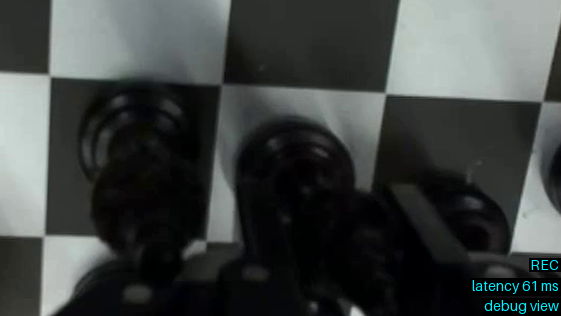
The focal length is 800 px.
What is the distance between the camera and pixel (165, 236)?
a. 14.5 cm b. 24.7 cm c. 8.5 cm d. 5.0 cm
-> a
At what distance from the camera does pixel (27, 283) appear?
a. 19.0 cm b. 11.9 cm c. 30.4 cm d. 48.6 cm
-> a
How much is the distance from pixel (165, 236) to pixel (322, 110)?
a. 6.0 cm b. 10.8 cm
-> a
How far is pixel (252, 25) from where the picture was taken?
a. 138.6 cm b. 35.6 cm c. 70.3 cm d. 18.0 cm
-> d
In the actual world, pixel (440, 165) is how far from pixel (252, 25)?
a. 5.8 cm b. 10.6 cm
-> a
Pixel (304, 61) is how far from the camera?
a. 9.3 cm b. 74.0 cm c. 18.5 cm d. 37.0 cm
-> c
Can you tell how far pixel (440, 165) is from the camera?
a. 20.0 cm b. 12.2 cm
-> a
